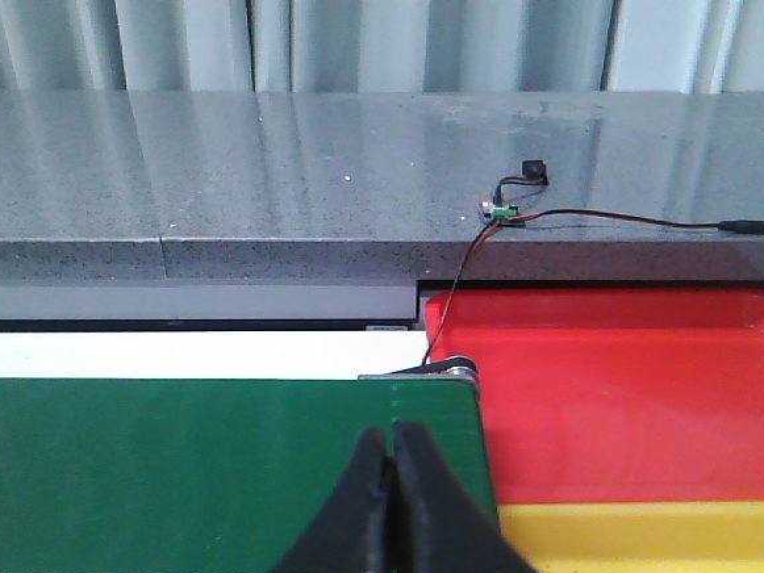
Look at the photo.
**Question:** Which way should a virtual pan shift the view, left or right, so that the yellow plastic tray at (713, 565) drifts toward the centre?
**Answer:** Right

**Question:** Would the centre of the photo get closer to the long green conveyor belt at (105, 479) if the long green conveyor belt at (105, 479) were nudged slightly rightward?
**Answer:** Yes

